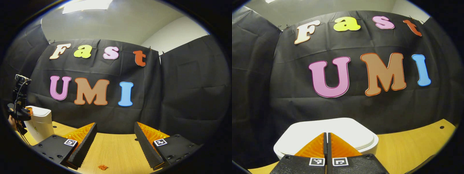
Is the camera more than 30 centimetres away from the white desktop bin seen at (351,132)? No
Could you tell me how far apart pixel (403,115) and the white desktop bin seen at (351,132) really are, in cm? 55.4
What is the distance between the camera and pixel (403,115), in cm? 54.9
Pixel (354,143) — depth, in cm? 13.5
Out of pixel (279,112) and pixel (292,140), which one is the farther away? pixel (279,112)
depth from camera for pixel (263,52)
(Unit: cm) 47.0
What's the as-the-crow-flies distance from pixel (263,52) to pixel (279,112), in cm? 64.6
